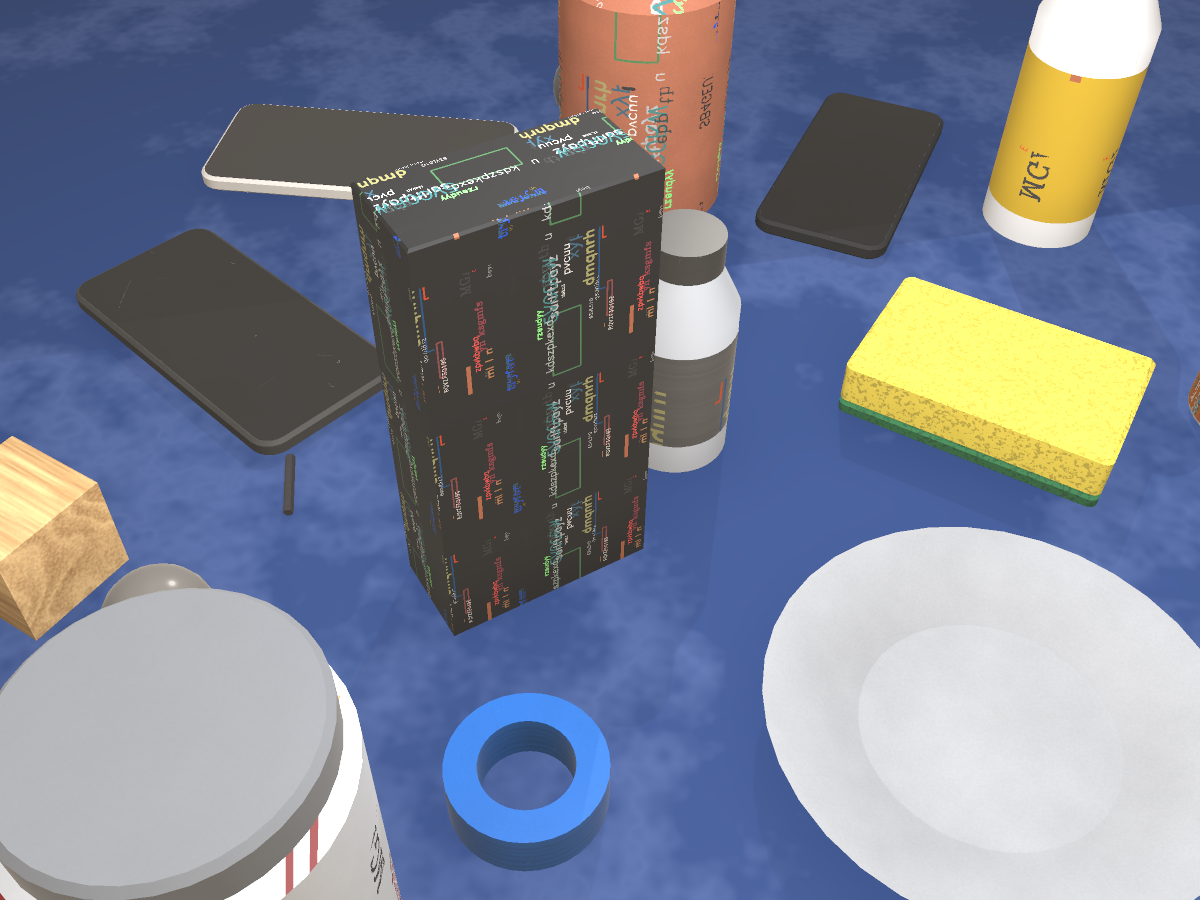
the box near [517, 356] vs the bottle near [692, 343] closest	the box
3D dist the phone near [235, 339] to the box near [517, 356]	0.227m
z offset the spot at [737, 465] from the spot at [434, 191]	0.168m
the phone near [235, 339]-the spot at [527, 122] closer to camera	the phone near [235, 339]
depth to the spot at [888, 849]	0.380m
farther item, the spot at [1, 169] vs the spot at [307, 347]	the spot at [1, 169]
